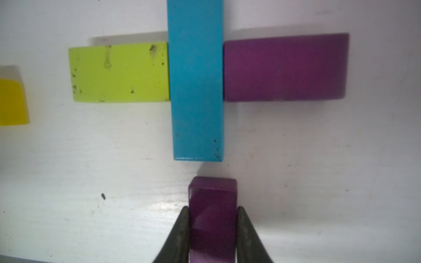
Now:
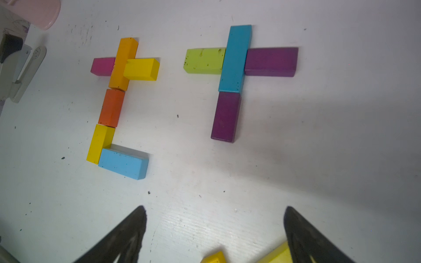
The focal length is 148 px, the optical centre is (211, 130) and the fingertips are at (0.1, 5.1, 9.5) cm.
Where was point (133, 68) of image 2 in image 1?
out of view
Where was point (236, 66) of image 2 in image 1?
[204, 93]
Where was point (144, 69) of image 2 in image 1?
out of view
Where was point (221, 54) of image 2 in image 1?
[159, 61]
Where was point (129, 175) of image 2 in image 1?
out of view
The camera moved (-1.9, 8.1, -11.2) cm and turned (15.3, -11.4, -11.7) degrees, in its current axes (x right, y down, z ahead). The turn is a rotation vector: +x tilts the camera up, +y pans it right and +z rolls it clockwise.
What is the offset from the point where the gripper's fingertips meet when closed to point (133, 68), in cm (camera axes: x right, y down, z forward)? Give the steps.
Match in image 1: out of view, so can't triangulate
Depth by eye ≈ 25.1 cm
Right of the camera ≈ -13.3 cm
Down from the camera ≈ -9.8 cm
Offset = (right, down, depth) − fingertips = (-13.3, -9.8, 25.1) − (0.1, 5.1, 9.5) = (-13.4, -14.9, 15.6) cm
Between the fingers? no
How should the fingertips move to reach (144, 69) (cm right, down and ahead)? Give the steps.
Match in image 1: out of view, so can't triangulate
Depth by eye ≈ 24.3 cm
Right of the camera ≈ -11.1 cm
Down from the camera ≈ -9.4 cm
Offset = (right, down, depth) − fingertips = (-11.1, -9.4, 24.3) − (0.1, 5.1, 9.5) = (-11.2, -14.5, 14.8) cm
Between the fingers? no
